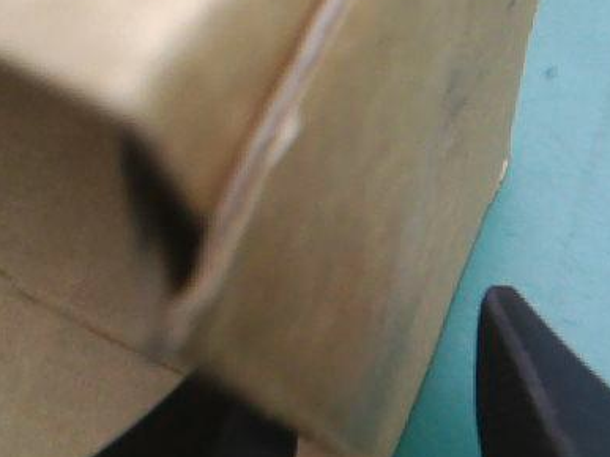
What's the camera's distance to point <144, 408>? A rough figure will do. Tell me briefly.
Looks like 23 cm.
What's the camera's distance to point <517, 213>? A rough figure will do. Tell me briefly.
Looks like 23 cm.
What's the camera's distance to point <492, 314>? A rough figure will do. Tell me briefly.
Looks like 11 cm.
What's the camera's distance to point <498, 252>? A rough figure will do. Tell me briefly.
Looks like 23 cm.
